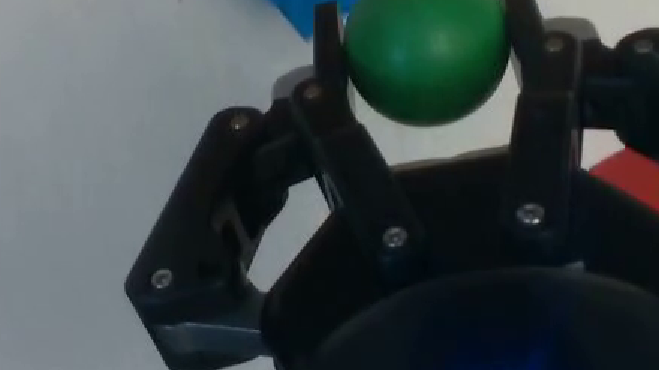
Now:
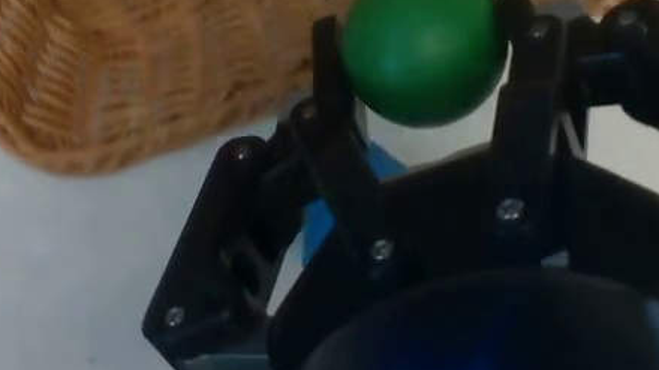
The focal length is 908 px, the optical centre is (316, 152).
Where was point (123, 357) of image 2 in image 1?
[9, 78]
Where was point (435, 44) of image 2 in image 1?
moved
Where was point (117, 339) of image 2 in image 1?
[6, 55]
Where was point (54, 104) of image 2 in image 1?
out of view
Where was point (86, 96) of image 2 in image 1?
out of view
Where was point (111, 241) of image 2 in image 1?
out of view
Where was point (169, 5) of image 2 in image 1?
out of view
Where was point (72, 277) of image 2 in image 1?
out of view
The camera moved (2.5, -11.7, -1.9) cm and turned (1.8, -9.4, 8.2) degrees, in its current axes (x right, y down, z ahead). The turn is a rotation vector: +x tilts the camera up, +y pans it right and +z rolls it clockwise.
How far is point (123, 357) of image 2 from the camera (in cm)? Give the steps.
In image 1: (9, 78)
Lens distortion: small
Corrected for the turn = (9, 78) rotated by (-1.8, 9.4, -8.2) degrees = (162, 141)
Parallax in y = 141 - 357 = -216 px
Pixels from centre = 141 - 152 = -11 px
Depth = (focal length * move down - pixels from centre * move ahead) / parallax = (908 * (-11.7) - (-11) * (-1.9)) / (-216) = (-10623.6 - 20.9) / (-216) = -10644.5 / (-216) = 49.3 cm
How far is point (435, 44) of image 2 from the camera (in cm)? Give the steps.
In image 1: it moved, so can't triangulate
Estimated depth: about 19.5 cm
